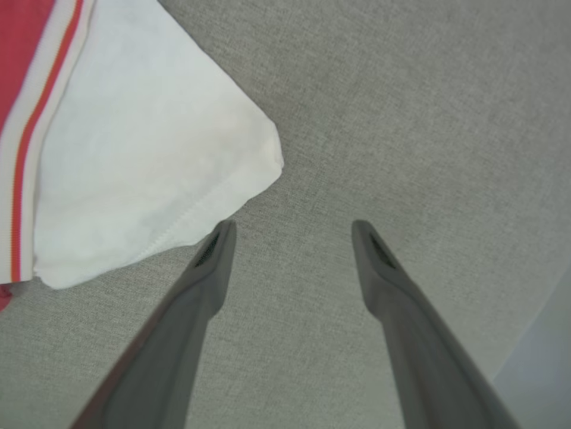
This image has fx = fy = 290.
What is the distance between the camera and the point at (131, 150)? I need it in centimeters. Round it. 14
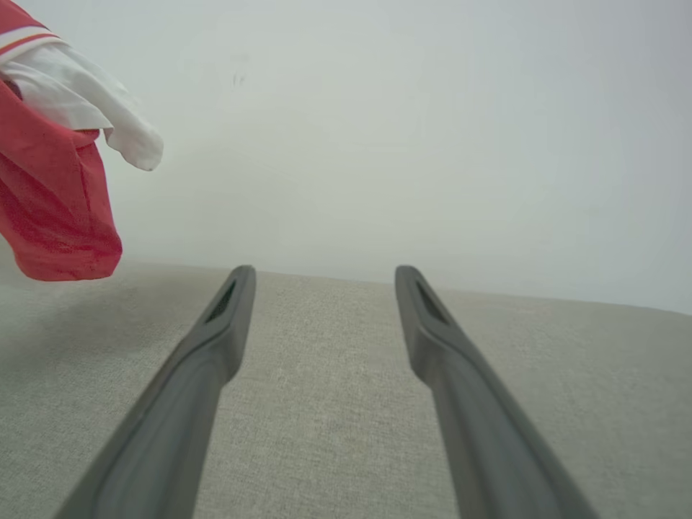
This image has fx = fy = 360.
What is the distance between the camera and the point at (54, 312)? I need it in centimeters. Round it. 36
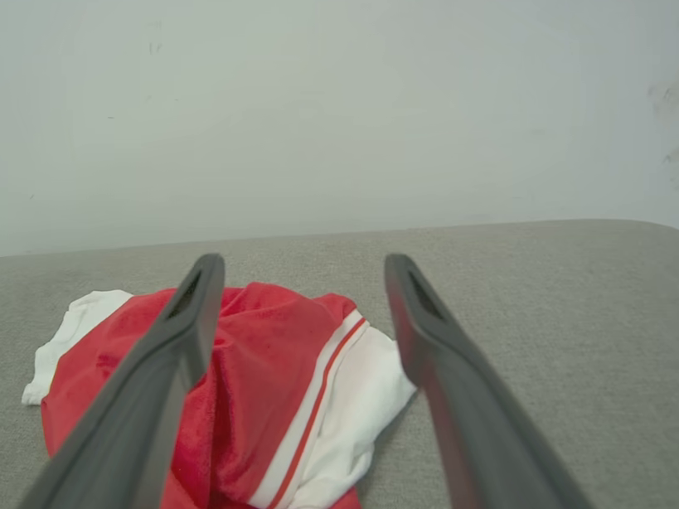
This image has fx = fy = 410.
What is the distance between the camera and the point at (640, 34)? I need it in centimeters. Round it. 55
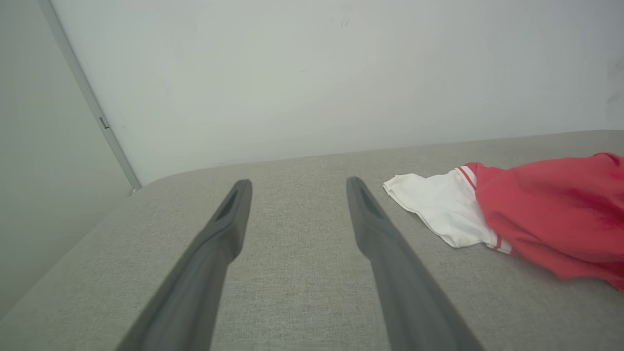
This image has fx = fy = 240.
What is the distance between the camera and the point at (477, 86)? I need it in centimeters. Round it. 60
